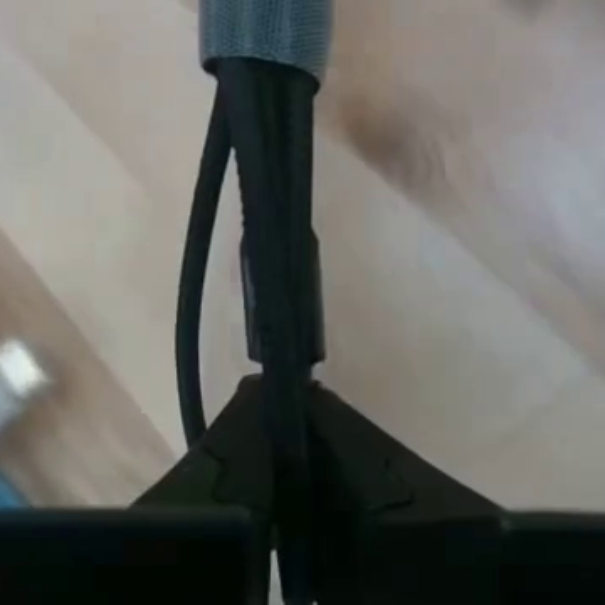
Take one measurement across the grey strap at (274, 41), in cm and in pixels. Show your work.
Physical size ≈ 2.1 cm
Edge pixels: (199, 41), (330, 41)
Apparent size = 330 − 199 = 131 px
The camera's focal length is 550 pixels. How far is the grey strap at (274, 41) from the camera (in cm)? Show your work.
Depth = focal length × physical size ÷ apparent size = 550 × 2.1 ÷ 131 = 8.8 cm
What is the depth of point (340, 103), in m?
0.132
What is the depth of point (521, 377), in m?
0.115
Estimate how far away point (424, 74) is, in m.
0.125
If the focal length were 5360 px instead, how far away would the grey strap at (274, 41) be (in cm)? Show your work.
Depth = focal length × physical size ÷ apparent size = 5360 × 2.1 ÷ 131 = 85.9 cm
